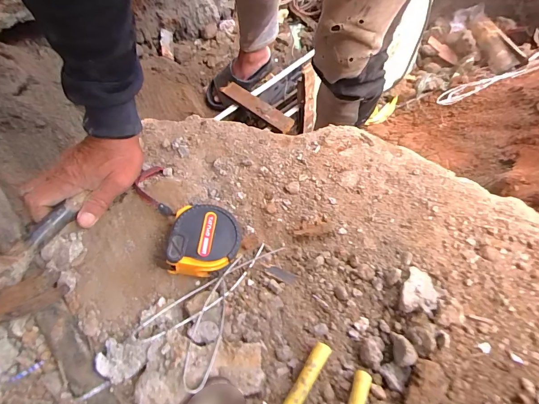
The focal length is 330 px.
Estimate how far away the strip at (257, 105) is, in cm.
87.4
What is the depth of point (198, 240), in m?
0.316
